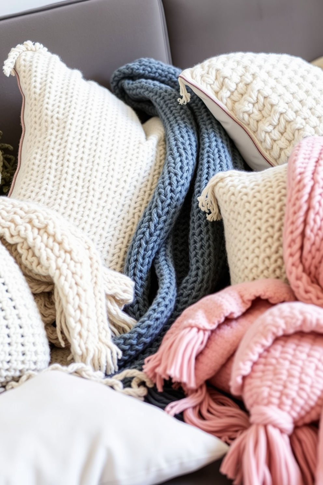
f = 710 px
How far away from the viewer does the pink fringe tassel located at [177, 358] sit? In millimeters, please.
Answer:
1098 mm
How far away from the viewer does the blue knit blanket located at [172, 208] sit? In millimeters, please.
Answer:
1397 mm
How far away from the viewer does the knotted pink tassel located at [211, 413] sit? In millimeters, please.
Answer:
1123 mm
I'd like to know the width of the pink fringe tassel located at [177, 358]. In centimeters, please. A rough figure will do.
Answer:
8 cm
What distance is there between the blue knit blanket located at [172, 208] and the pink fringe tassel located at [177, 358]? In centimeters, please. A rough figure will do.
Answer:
39 cm
